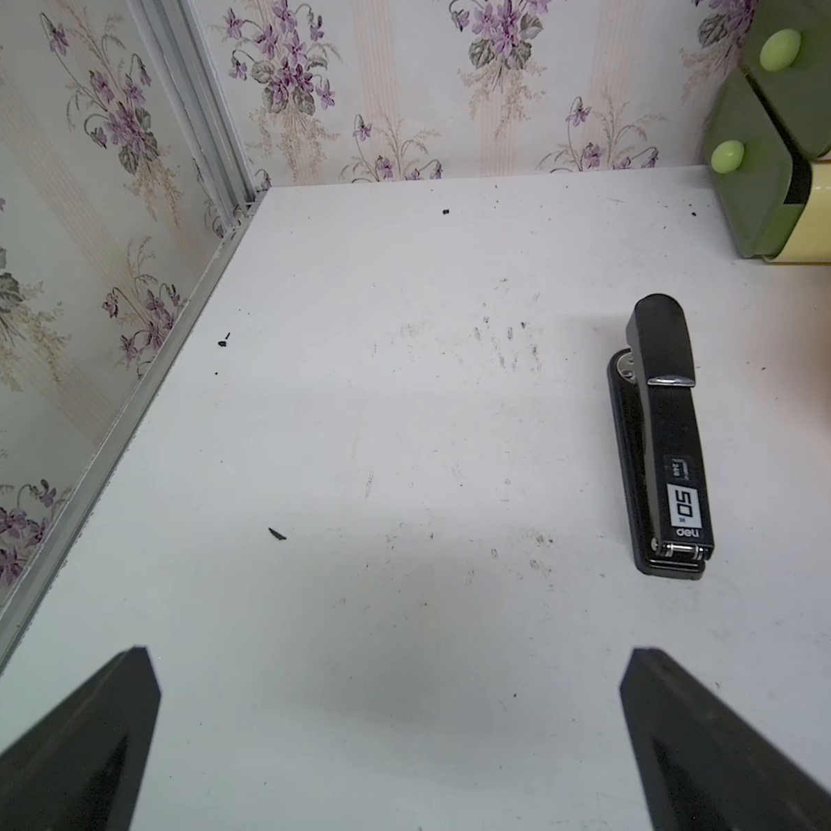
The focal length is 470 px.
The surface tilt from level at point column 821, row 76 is 89 degrees.
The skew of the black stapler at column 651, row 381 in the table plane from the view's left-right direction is 83 degrees.
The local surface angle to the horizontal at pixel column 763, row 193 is 89 degrees.
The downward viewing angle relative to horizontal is 52 degrees.
